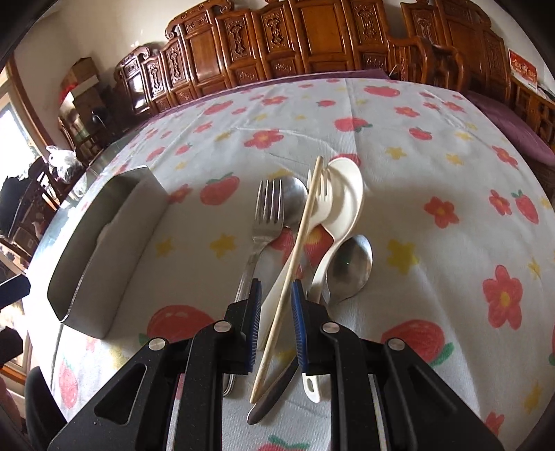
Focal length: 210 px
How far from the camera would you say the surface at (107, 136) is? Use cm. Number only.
122.3
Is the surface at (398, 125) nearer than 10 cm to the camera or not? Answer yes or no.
No
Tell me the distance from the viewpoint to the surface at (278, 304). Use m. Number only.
0.130
